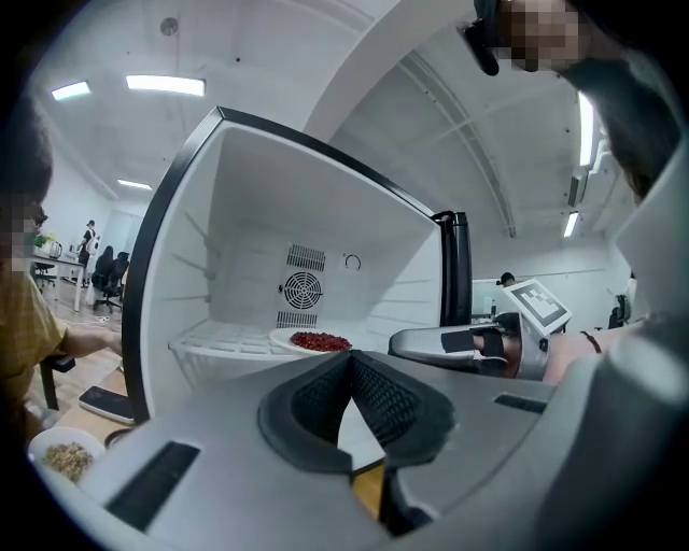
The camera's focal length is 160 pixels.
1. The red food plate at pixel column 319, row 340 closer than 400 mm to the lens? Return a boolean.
True
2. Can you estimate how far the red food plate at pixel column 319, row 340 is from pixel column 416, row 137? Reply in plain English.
I get 2857 mm.
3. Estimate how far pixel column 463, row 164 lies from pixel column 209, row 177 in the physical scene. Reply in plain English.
Just about 3345 mm.
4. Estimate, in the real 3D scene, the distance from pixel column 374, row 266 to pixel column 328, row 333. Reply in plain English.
Somewhere around 203 mm.
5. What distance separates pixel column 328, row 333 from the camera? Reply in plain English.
Roughly 372 mm.
